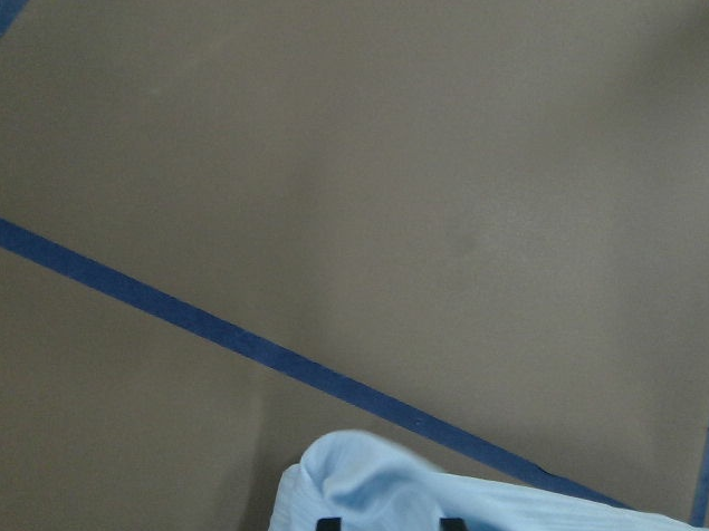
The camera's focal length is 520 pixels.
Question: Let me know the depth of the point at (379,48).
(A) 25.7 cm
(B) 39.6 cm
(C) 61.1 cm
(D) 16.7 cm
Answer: A

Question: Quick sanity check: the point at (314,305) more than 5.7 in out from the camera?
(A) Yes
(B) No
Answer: A

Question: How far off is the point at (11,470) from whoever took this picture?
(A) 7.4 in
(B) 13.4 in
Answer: A

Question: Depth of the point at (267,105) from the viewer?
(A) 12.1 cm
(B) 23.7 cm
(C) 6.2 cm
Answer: B

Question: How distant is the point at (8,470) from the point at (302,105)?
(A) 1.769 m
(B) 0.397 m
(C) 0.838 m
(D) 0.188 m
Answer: D

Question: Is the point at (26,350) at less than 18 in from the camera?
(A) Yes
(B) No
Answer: A

